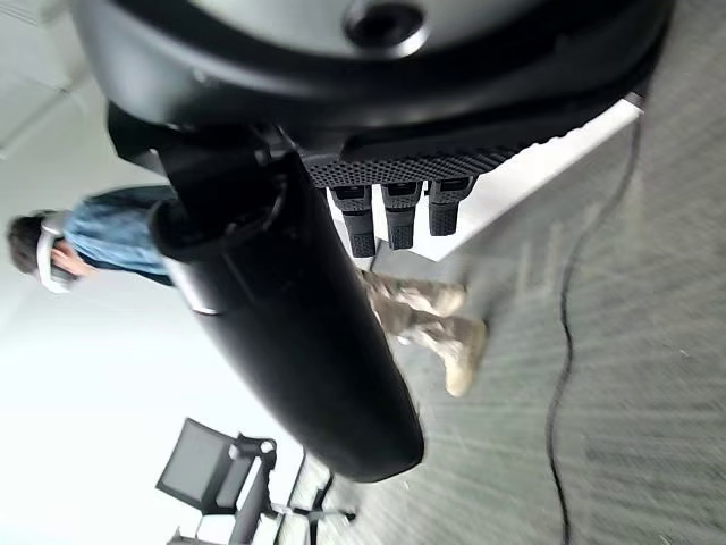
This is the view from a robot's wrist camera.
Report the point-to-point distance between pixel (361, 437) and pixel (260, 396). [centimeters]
2.7 centimetres.

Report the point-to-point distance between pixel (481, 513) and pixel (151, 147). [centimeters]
109.6 centimetres.

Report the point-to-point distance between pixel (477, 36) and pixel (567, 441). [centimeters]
90.3 centimetres.

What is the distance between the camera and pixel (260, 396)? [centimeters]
7.5 centimetres.

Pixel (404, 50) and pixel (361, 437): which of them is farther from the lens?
Pixel (361, 437).

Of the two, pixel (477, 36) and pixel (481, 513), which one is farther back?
Pixel (481, 513).

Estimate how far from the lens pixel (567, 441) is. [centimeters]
74.1 centimetres.

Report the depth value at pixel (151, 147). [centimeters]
5.3 centimetres.

